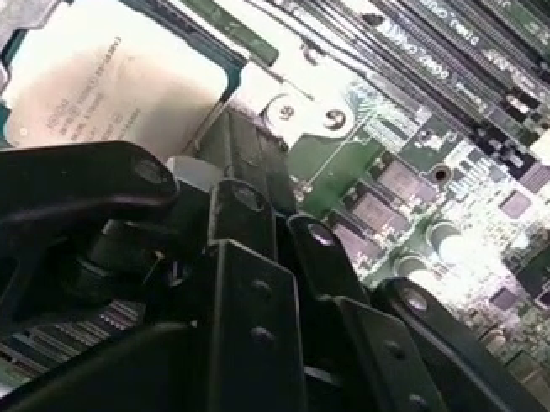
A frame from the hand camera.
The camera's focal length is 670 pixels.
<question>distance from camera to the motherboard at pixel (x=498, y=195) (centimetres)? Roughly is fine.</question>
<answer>about 18 centimetres</answer>
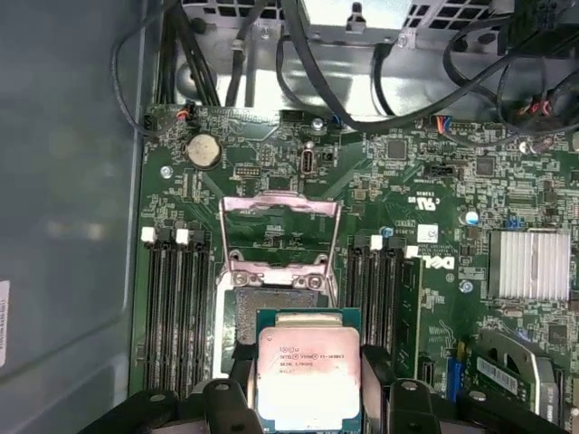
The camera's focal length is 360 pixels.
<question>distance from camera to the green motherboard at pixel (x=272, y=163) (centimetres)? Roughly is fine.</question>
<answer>about 23 centimetres</answer>
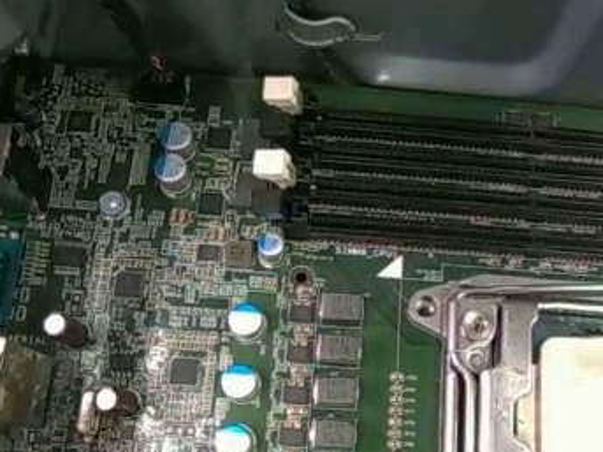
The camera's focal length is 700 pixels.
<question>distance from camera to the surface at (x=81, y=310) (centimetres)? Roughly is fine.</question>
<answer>about 18 centimetres</answer>
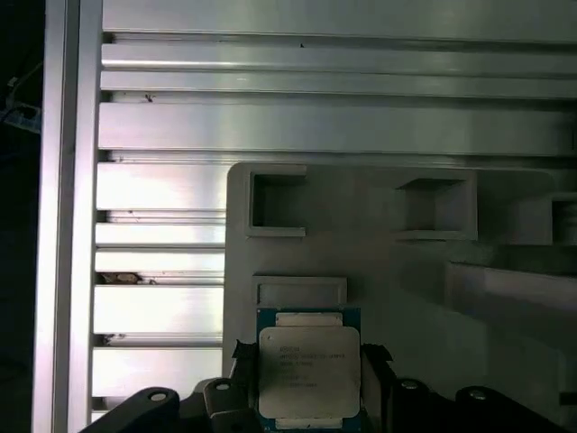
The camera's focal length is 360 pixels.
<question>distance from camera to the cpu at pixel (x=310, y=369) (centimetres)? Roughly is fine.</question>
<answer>about 15 centimetres</answer>
